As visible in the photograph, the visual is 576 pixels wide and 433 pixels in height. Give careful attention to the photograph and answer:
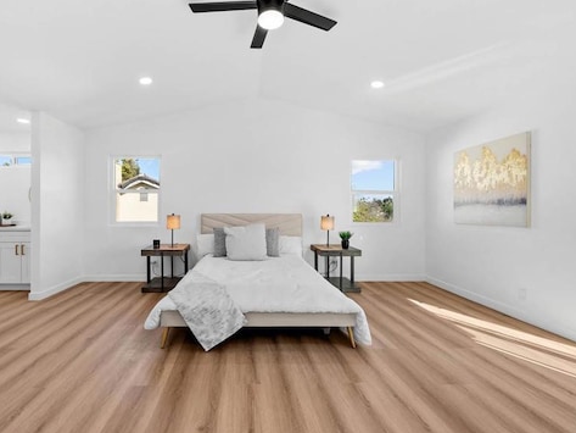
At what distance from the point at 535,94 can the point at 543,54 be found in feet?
1.99

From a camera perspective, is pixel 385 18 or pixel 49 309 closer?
pixel 385 18

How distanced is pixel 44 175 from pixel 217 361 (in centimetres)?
348

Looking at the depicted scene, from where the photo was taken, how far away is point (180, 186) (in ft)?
17.0

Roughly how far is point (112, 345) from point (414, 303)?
3.43 m

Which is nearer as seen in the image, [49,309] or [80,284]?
[49,309]

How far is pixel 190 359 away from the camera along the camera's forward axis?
2.45 metres

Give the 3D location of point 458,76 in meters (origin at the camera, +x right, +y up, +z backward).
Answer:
(1.72, 1.44, -3.64)

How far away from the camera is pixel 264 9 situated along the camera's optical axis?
2.23m

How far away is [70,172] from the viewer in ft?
15.2

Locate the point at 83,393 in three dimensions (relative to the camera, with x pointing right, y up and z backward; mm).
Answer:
(-1260, -1085, -1903)

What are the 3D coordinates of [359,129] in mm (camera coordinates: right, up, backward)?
(1131, 1403, -5570)

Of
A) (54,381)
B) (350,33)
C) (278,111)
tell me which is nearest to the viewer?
(54,381)

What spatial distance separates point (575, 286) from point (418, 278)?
2491 millimetres

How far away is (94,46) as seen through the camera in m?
2.84

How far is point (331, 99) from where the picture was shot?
4.92 metres

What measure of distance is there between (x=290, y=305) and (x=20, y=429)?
1895mm

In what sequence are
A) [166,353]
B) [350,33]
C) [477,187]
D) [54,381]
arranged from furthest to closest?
[477,187] > [350,33] > [166,353] > [54,381]

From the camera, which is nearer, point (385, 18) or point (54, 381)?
point (54, 381)

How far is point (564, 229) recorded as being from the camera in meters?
3.32

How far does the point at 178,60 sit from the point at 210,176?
2042mm

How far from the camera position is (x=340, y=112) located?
5.43 metres

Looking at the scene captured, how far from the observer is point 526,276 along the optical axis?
3717 mm
